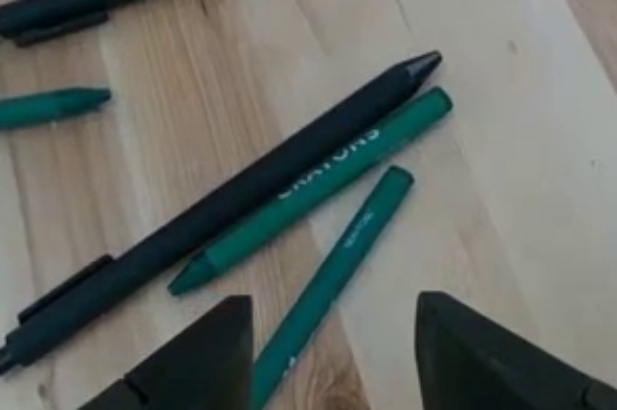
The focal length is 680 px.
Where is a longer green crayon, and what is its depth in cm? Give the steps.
Location: (427, 109)
Edge pixels: (170, 291), (447, 96)
Apparent span = sqrt((447 - 170)^2 + (291 - 96)^2) = 339 px
Actual span ≈ 8.8 cm
Depth = focal length * actual span / apparent span = 680 * 8.8 / 339 = 17.7 cm
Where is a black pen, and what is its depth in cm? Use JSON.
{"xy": [55, 13], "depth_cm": 20.4}
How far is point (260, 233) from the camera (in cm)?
17.4
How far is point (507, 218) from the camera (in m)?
0.172
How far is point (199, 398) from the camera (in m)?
0.070
